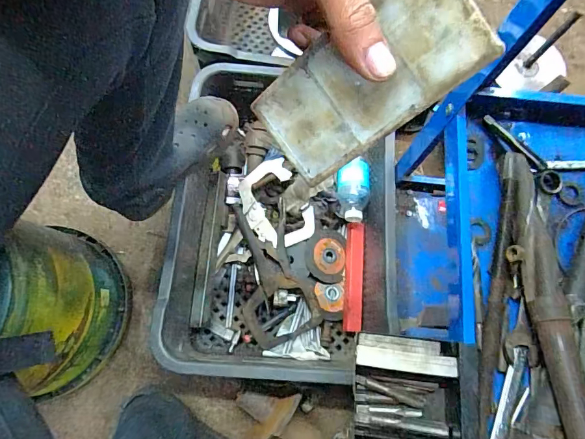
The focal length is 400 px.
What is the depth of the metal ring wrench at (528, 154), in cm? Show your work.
Edges: (484, 116), (559, 191)
True size across the view ≈ 13.0 cm
Size in the image = √((559 − 484)² + (191 − 116)²) = 106 px
Distance from the camera = focal length × true size ÷ size in the image = 400 × 13.0 ÷ 106 = 49.1 cm
